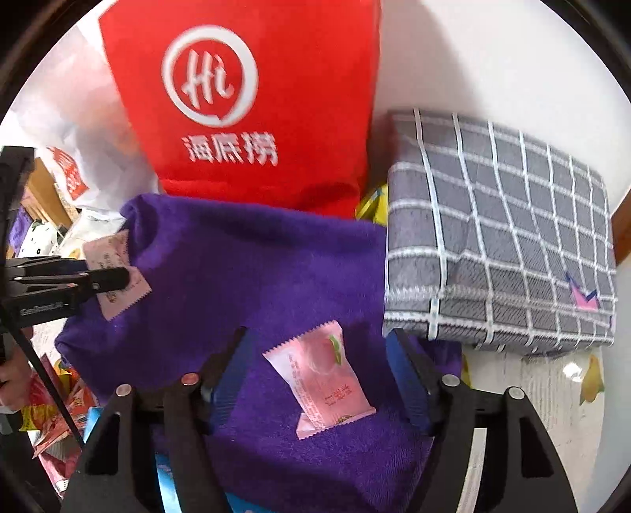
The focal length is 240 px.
the spot at pixel (393, 94) further than 0.3 meters from cam
(Y/N) N
So how far away from us is the spot at pixel (203, 261) in this picture (m)? Leave out the unit. 0.216
In this image, is the spot at pixel (151, 342) over 0.083 meters away from the camera? (Y/N) Y
What's the straight distance from the spot at pixel (245, 416) over to the spot at pixel (232, 72) (m)? Leave out the unit. 0.236
In this photo, does the spot at pixel (232, 72) lie less than 0.29 meters from the point the shot was taken from? (Y/N) Y
